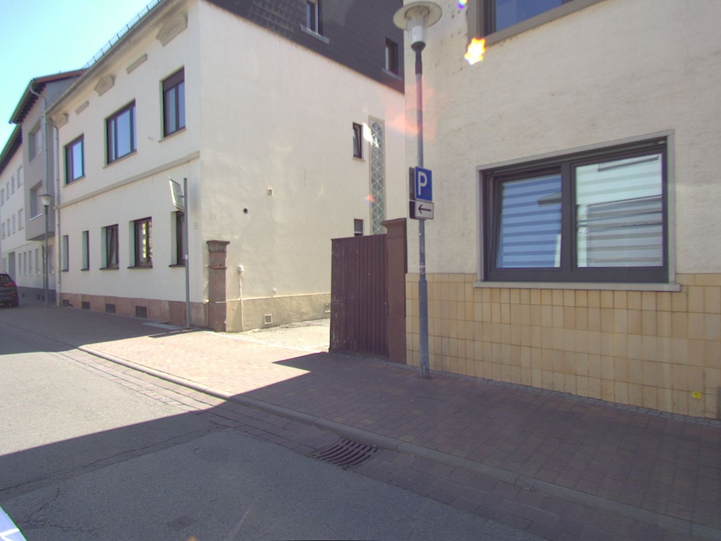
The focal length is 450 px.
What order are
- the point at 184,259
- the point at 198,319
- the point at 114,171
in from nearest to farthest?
the point at 198,319 → the point at 184,259 → the point at 114,171

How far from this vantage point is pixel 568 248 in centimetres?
530

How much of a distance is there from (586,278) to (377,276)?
3.13 metres

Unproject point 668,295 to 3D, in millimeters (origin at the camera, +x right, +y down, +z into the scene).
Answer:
(3032, 237, 4671)

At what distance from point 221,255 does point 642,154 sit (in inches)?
344

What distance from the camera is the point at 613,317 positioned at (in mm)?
4984

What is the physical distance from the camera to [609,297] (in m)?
5.02

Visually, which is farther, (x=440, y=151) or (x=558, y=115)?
(x=440, y=151)

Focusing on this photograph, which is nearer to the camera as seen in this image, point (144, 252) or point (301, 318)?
point (301, 318)

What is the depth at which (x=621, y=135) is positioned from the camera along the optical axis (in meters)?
5.12

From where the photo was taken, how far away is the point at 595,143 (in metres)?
5.35

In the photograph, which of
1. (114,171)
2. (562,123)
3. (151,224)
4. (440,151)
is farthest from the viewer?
(114,171)

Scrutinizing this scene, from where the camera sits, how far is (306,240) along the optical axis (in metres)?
13.5

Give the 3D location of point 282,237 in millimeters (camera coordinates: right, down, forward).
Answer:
(-2247, -928, 12814)

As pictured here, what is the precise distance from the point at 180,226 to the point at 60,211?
33.4ft

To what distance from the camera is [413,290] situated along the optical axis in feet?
22.1

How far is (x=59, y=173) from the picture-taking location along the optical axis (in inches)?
722

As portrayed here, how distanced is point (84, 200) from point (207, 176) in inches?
338

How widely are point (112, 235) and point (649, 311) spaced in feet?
53.5

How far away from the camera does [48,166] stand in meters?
18.8

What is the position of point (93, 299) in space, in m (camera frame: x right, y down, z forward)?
(-8.71, 0.90, 14.08)

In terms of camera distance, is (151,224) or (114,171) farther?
(114,171)

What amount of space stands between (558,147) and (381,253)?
289cm
